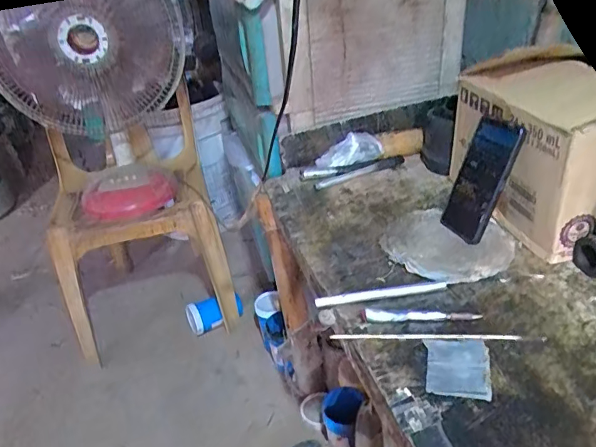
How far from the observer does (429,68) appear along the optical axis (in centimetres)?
94.3

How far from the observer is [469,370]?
0.47 m

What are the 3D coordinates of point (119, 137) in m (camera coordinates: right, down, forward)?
(-0.423, -0.205, 1.132)

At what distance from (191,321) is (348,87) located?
749mm

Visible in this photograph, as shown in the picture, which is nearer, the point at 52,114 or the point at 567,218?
the point at 567,218

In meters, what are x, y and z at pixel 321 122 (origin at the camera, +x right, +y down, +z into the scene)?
(0.045, -0.195, 0.919)

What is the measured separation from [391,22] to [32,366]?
4.122 feet

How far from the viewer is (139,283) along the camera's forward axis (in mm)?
1605

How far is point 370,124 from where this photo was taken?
93.9 cm

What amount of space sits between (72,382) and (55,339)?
176mm

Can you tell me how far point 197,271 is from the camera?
1.65 meters

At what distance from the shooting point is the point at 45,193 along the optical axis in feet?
6.38

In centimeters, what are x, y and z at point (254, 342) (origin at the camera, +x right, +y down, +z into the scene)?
(-11.6, 31.5, 126.4)

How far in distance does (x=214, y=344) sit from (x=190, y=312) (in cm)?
11.4

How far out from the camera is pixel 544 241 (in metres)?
0.60

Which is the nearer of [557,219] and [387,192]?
[557,219]

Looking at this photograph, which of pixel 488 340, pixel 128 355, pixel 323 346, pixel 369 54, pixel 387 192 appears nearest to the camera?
pixel 488 340

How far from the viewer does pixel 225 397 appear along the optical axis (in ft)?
3.81

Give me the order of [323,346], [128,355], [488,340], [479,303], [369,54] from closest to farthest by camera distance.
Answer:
[488,340], [479,303], [369,54], [323,346], [128,355]

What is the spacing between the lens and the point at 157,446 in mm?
1047

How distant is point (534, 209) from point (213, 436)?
0.82 meters

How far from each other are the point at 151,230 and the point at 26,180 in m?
1.77

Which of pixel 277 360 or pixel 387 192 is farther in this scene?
pixel 277 360
